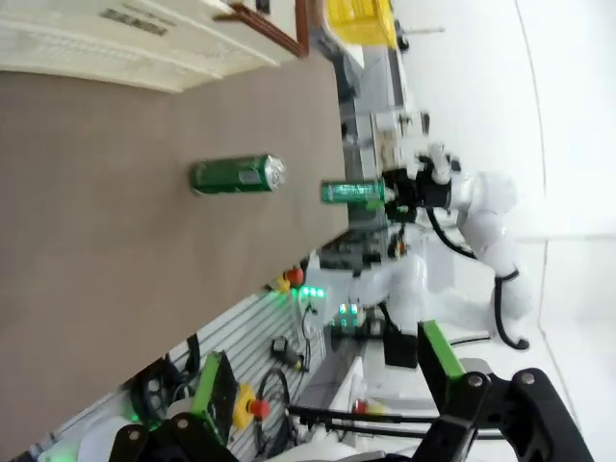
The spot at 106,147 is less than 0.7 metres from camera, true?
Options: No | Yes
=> Yes
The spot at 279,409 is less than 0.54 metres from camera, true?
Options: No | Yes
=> No
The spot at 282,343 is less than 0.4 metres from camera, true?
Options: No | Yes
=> No
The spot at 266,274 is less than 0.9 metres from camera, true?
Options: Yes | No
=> Yes
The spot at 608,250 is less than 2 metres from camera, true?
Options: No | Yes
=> No
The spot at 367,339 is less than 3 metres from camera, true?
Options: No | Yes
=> No
